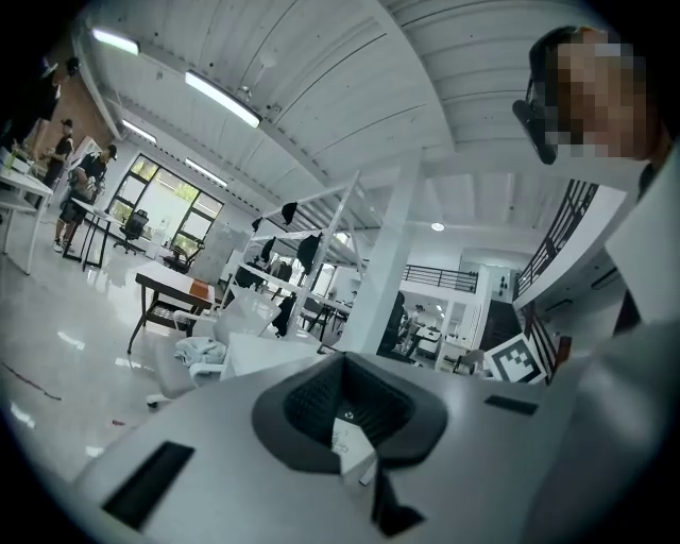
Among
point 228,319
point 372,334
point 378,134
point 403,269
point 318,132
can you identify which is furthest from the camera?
point 318,132

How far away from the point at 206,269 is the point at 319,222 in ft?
13.054

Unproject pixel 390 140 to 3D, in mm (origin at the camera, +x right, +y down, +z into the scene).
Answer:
(575, -1528, 1477)

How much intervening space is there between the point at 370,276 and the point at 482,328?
2.220 metres

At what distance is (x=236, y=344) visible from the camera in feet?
1.610

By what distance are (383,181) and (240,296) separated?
196.8 centimetres

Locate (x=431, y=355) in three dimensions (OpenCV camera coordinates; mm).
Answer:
(3040, 2693, 4564)

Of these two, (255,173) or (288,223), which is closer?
(288,223)

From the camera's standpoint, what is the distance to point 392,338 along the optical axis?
168.6cm

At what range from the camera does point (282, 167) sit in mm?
2546

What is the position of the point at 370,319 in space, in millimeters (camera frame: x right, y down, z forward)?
(209, 313, 1079)

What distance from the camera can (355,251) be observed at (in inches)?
48.17

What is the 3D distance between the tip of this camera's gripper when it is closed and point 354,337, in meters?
1.071

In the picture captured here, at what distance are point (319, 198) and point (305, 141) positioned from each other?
1332 millimetres

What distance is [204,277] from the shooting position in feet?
12.226

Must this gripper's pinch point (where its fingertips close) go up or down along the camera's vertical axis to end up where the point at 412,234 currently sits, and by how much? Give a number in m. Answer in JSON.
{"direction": "up", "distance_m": 0.407}

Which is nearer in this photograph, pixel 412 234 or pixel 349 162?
pixel 412 234

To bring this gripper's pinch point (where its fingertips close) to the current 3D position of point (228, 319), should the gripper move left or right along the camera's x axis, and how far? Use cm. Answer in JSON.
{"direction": "left", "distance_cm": 71.2}

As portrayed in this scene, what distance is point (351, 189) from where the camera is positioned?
3.421 ft

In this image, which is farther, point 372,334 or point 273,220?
point 273,220

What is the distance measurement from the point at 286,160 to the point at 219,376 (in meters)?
3.045

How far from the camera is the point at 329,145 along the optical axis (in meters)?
1.822

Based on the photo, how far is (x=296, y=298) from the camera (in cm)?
93.5

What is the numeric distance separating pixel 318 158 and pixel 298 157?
310 mm

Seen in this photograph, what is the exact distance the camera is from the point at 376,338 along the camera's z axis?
3.748 feet

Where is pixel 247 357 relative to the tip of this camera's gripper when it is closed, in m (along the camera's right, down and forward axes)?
(-0.311, 0.219, 0.337)

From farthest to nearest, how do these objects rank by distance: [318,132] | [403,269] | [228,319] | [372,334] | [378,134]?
[318,132]
[378,134]
[403,269]
[372,334]
[228,319]
